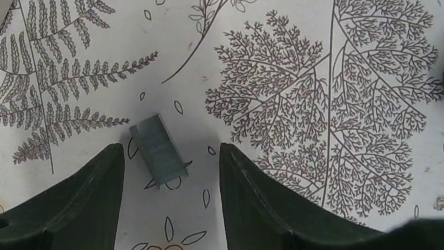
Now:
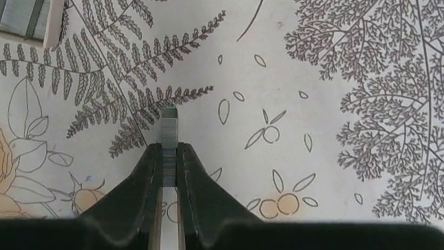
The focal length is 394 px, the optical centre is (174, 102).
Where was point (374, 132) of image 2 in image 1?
hidden
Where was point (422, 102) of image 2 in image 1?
[318, 186]
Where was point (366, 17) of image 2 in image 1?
[283, 94]
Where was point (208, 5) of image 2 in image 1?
[144, 43]
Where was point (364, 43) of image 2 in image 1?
[276, 117]
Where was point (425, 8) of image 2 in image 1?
[335, 100]
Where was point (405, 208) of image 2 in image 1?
out of view
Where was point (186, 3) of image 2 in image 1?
[124, 36]
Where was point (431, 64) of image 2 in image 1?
[332, 153]
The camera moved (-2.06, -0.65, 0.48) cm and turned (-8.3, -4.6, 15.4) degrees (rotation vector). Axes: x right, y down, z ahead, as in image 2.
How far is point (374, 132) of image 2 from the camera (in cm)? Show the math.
Same point in image 1: hidden, so can't triangulate
Estimated depth ≈ 15.2 cm
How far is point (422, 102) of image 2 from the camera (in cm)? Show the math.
Same point in image 1: (318, 186)
Lens distortion: small
Corrected for the turn = (318, 186) rotated by (8.3, 4.6, -15.4) degrees = (363, 84)
Shift in x = 363 − 422 = -59 px
Pixels from centre = 363 − 174 = 189 px
Depth = (focal length × move right − pixels from centre × move ahead) ÷ shift = (394 × (-2.06) − 189 × 0.48) ÷ (-59) = (-811.64 − 90.72) ÷ (-59) = -902.36 ÷ (-59) = 15.3 cm
